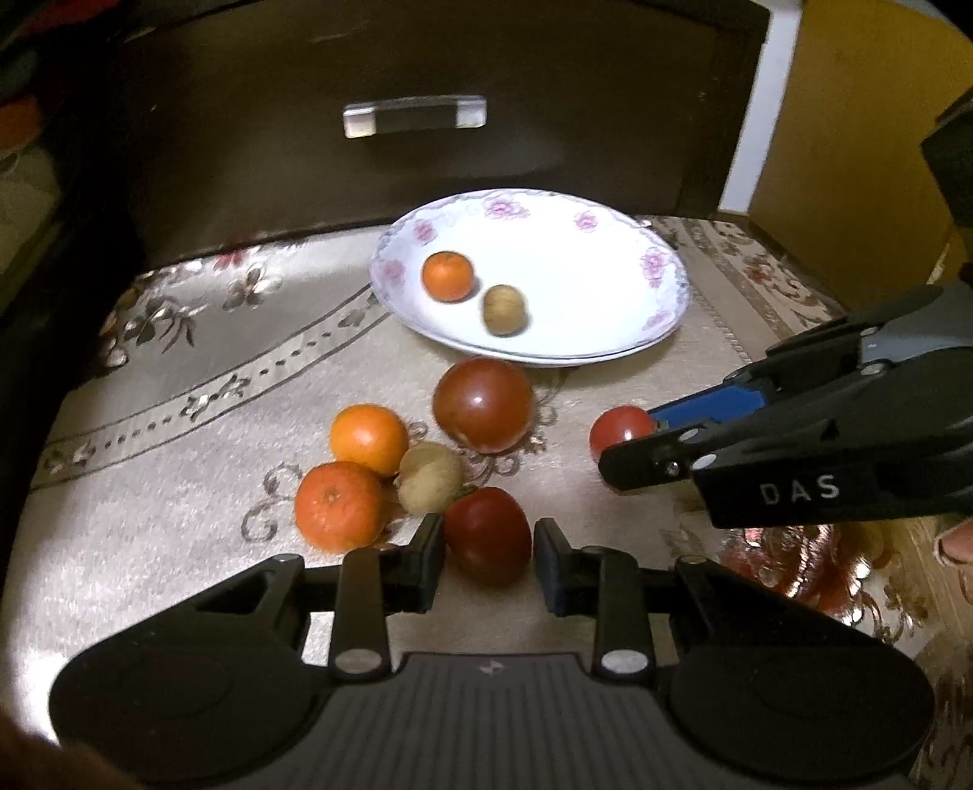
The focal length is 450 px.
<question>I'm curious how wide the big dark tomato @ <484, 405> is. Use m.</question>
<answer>0.042 metres, roughly.</answer>
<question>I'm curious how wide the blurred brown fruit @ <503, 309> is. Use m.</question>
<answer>0.022 metres, roughly.</answer>
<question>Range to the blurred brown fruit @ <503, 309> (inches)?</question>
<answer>Depth: 8.6 inches.</answer>
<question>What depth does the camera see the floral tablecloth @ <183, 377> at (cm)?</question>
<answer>21.6 centimetres or so.</answer>
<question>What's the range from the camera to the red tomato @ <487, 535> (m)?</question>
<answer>Somewhere near 0.136 metres.</answer>
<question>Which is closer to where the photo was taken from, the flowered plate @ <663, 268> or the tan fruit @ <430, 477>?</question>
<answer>Pretty sure it's the tan fruit.</answer>
